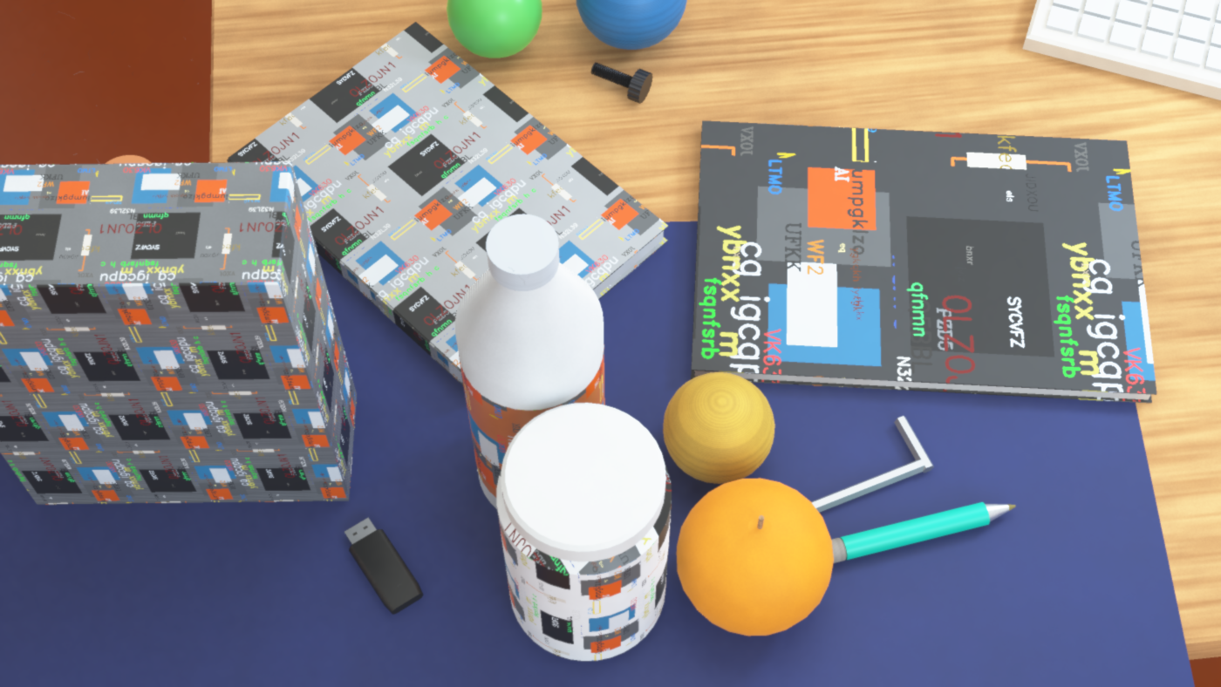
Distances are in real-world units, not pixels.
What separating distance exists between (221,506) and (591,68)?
338 millimetres

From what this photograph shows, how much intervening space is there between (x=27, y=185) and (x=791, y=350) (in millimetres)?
398

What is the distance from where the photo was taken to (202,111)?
6.255 feet

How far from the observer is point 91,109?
1.91 m

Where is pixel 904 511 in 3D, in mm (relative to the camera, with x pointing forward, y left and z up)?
(857, -151, -86)

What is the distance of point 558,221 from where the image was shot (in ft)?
3.05

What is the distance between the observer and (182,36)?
1963 mm

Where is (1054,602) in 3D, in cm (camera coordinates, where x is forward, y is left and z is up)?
(83.1, -22.1, -12.9)

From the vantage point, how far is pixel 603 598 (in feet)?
2.44

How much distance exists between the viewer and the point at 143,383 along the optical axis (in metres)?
0.75

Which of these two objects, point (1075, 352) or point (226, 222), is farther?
point (1075, 352)

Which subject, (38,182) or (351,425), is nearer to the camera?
(38,182)

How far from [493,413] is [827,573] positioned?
0.579ft

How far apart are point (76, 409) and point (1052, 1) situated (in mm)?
617

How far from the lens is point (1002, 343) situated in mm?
895

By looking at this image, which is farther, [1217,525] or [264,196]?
[1217,525]

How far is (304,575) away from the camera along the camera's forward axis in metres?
0.84
